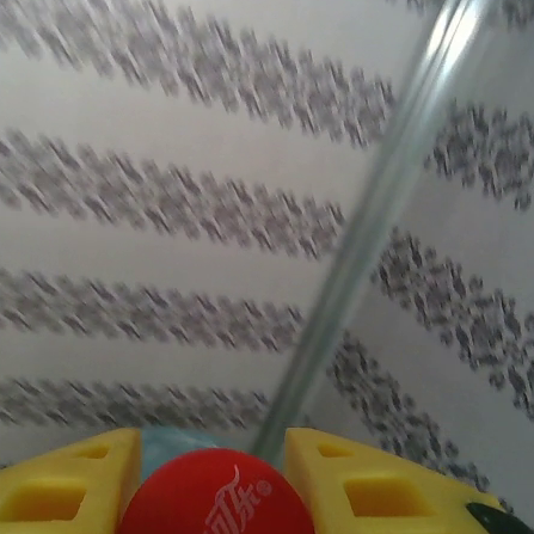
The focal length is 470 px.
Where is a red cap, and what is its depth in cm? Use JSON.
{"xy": [215, 501], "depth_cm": 7.3}
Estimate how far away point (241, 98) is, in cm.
44.4
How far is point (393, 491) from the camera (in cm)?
7.1
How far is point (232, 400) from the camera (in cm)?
62.4
